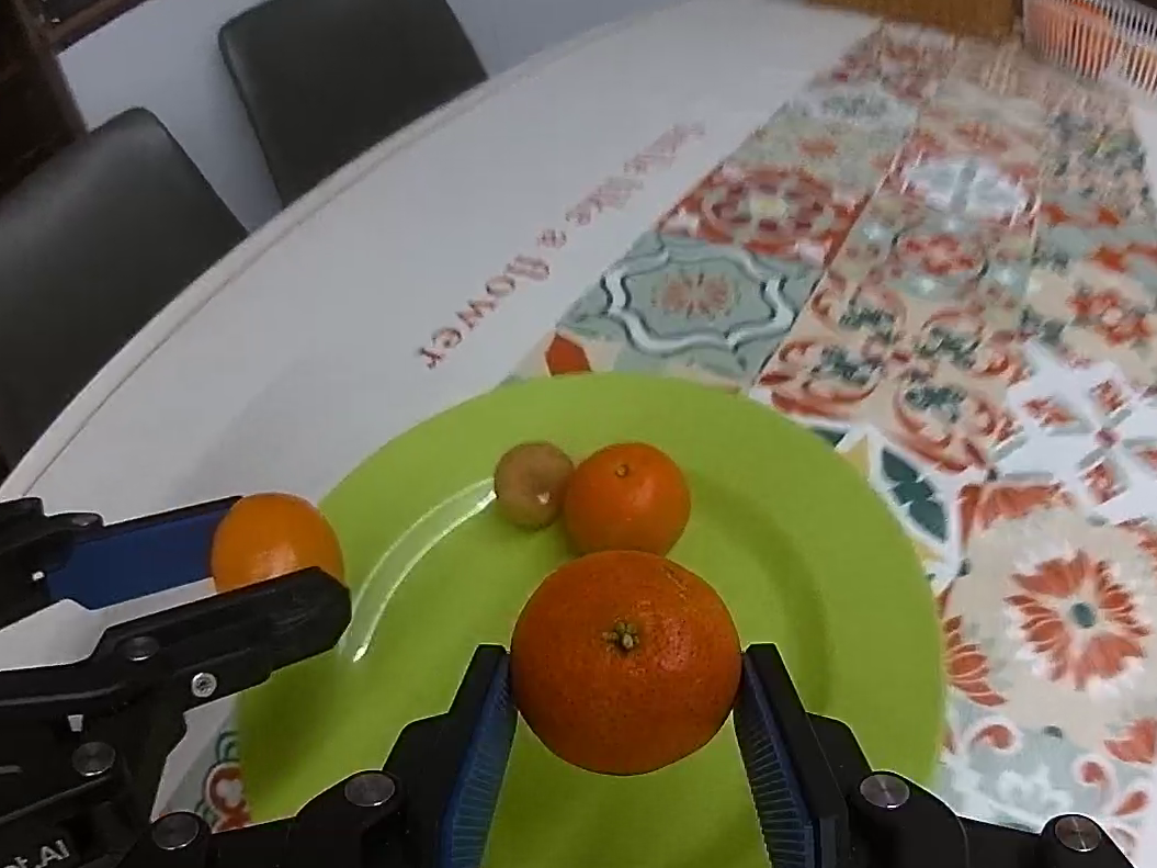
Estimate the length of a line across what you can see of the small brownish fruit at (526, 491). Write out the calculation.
Real size ≈ 3.0 cm
Edge pixels: (516, 527), (542, 442)
Size in the image = √((542 − 516)² + (527 − 442)²) = 89 px
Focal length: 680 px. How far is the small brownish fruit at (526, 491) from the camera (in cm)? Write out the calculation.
Depth = focal length × real size / size in the image = 680 × 3.0 / 89 = 22.9 cm
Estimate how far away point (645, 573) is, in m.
0.112
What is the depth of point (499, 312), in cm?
32.2
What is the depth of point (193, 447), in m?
0.297
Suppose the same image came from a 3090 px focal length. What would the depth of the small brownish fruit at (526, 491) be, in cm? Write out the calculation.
Depth = focal length × real size / size in the image = 3090 × 3.0 / 89 = 104.2 cm
